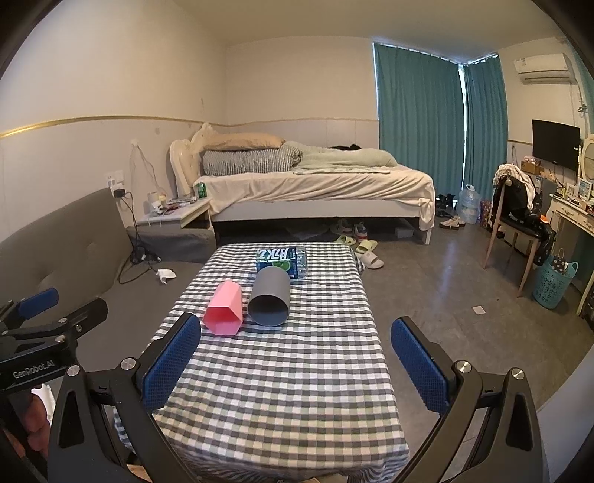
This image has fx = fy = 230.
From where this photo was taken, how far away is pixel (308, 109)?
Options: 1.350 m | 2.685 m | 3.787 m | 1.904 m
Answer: 2.685 m
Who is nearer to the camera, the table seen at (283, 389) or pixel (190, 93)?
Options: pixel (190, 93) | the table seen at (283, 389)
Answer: the table seen at (283, 389)
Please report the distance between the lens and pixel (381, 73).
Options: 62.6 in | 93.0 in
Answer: 93.0 in
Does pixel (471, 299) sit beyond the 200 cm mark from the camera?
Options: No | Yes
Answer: No
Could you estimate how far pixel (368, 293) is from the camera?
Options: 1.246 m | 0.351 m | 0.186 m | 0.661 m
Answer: 1.246 m
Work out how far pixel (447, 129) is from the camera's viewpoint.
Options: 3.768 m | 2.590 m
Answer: 2.590 m
